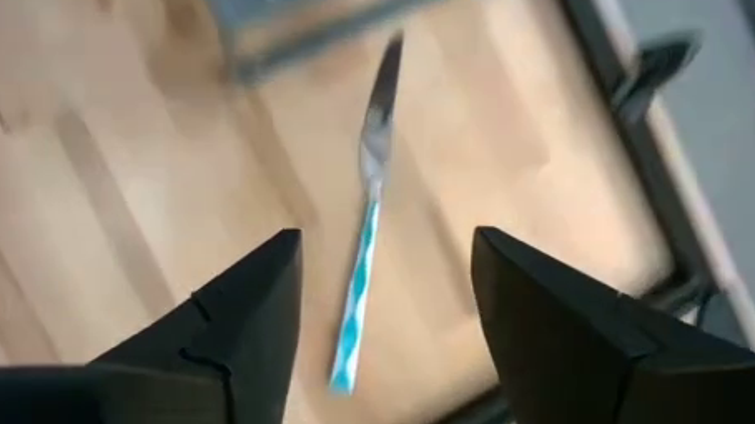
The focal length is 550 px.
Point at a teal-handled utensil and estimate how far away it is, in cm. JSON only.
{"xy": [375, 148], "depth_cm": 35.3}
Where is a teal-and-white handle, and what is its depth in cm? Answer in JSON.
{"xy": [345, 366], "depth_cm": 33.4}
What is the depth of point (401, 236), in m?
0.353
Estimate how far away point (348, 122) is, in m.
0.351
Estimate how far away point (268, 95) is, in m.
0.342
